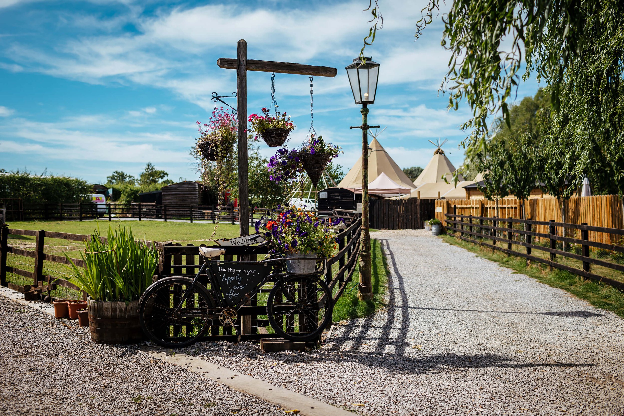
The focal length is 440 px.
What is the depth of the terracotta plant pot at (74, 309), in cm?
564.5
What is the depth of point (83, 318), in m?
5.31
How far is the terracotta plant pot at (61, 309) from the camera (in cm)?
576.2
